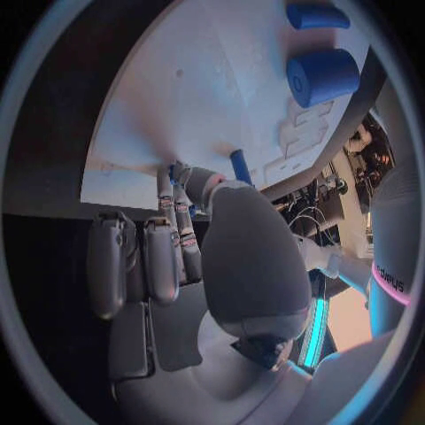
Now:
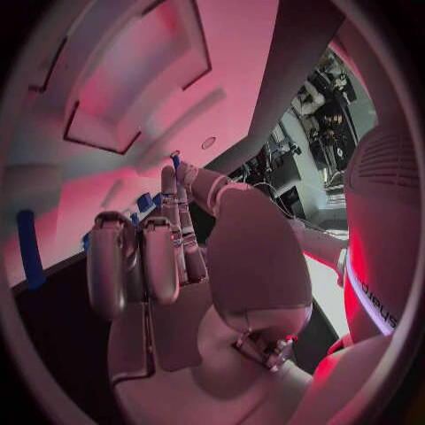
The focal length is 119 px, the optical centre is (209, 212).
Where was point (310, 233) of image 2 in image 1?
[347, 259]
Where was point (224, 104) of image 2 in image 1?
[310, 150]
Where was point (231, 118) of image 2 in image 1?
[309, 156]
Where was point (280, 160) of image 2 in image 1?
[326, 195]
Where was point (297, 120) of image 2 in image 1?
[345, 157]
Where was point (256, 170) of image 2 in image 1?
[305, 198]
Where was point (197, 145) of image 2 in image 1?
[291, 166]
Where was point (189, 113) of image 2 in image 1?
[300, 151]
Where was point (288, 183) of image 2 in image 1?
[331, 220]
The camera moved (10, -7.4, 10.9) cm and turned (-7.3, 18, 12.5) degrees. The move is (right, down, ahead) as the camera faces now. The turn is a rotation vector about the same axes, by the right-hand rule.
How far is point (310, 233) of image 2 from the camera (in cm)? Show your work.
Match in image 1: (347, 259)
Lens distortion: too large to triangulate
Depth by eye ≈ 37.3 cm
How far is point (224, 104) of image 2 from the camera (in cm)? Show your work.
Match in image 1: (310, 150)
Lens distortion: too large to triangulate
Depth by eye ≈ 10.2 cm
